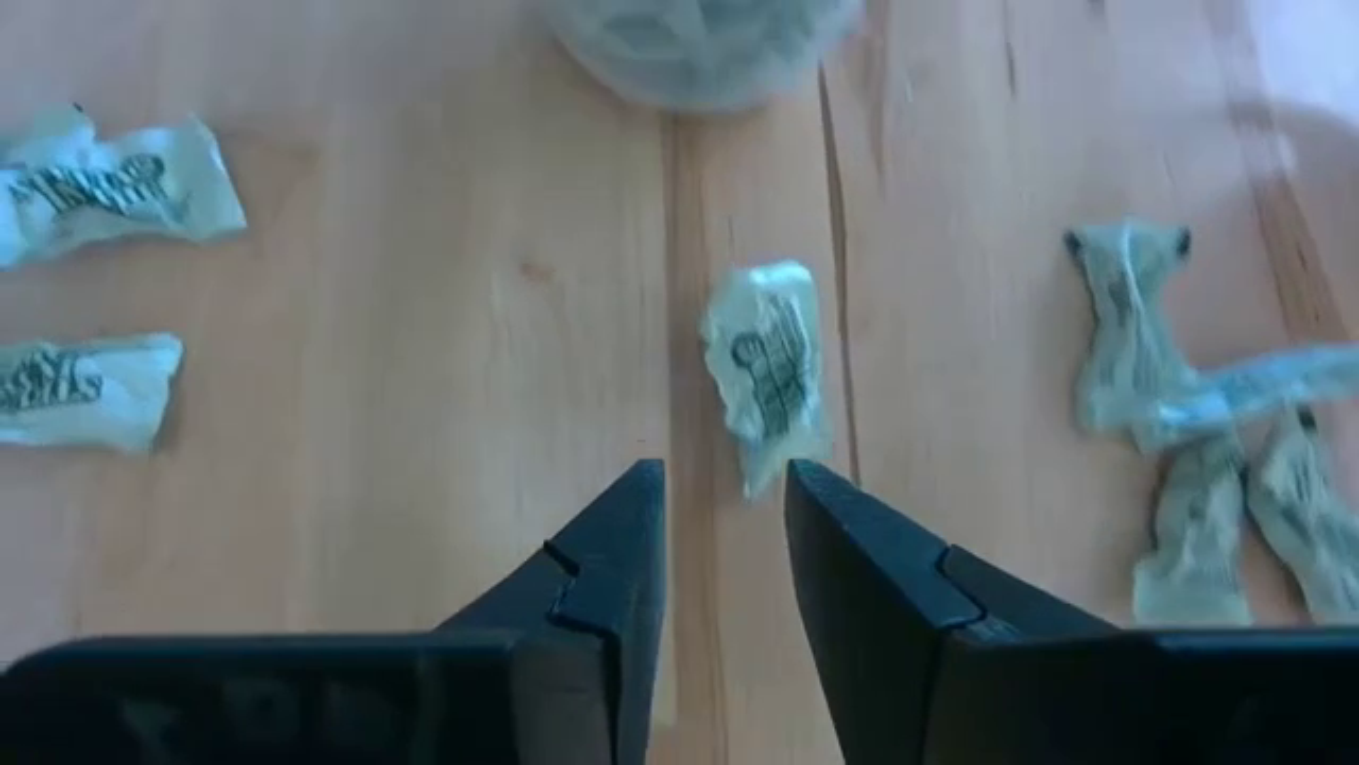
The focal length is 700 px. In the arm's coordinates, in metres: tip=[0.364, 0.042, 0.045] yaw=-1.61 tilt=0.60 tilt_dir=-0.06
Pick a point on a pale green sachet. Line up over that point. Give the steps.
Pale green sachet: at (88, 389)
Where the gripper would land: (716, 513)
Gap right in the image ≈ -0.141 m
Gap up in the image ≈ 0.025 m
Image right, in the arm's axes = (cos(yaw), sin(yaw)) = (cos(-1.61), sin(-1.61)) = (-0.039, -0.999)
Image up, in the arm's axes = (-sin(yaw), cos(yaw)) = (0.999, -0.039)
Move = gap right × image right + gap up × image up = -0.141 × (-0.039, -0.999) + 0.025 × (0.999, -0.039) = (0.030, 0.140) m
New position = tip + move = (0.364, 0.042) + (0.030, 0.140) = (0.394, 0.182) m
Length of the move = √(0.030² + 0.140²) = 0.143 m
Lined up already (within 0.02 m)? 0.143 ≥ 0.02, so no
